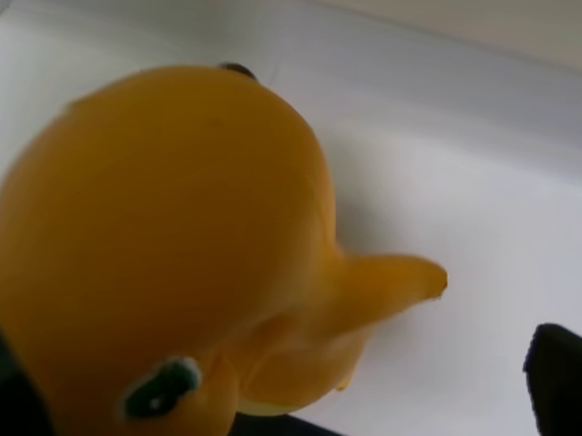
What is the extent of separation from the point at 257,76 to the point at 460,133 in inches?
4.01

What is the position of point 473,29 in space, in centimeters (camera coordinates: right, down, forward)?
(8.9, -9.2, 20.9)

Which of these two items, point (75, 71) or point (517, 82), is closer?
point (517, 82)

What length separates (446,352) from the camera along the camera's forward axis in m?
0.173

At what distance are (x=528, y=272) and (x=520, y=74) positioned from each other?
0.323 feet

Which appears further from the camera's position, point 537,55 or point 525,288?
point 537,55

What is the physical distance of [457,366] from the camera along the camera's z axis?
0.561 feet

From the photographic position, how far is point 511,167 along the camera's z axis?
19.5 centimetres

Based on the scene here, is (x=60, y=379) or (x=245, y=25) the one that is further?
(x=245, y=25)

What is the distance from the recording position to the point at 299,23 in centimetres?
22.8

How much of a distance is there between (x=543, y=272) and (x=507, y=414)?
5.9cm

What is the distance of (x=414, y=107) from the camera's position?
0.208 m

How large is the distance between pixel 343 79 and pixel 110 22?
0.424 feet

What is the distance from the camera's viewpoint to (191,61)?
0.225 metres

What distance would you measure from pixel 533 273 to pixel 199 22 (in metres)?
0.203

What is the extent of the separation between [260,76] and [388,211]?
0.305 ft

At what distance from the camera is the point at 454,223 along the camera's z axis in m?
0.189

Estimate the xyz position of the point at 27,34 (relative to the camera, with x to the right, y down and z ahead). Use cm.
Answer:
(-14.2, -9.9, 23.8)

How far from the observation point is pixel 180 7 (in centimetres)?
23.6

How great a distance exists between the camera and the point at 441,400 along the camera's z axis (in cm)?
16.7

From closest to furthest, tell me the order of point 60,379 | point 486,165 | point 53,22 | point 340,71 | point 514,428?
point 60,379, point 514,428, point 486,165, point 340,71, point 53,22

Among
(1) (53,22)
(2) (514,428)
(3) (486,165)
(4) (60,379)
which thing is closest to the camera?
(4) (60,379)

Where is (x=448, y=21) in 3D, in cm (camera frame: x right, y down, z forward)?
(7.7, -9.6, 21.0)
